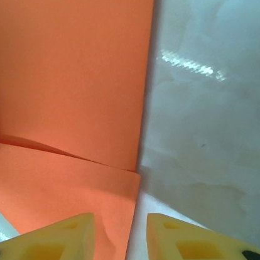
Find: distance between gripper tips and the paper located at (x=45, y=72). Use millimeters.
74 mm.
